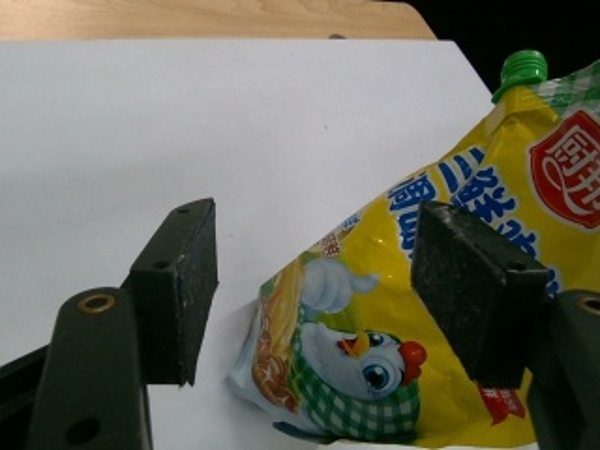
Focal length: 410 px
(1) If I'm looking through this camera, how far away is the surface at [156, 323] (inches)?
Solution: 3.0
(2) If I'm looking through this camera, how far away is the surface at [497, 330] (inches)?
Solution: 3.0
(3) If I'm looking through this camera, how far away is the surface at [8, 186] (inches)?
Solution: 7.7
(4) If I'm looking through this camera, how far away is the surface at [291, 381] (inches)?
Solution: 7.2
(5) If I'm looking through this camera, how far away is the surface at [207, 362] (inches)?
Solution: 8.5
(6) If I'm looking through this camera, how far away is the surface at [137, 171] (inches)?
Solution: 9.5
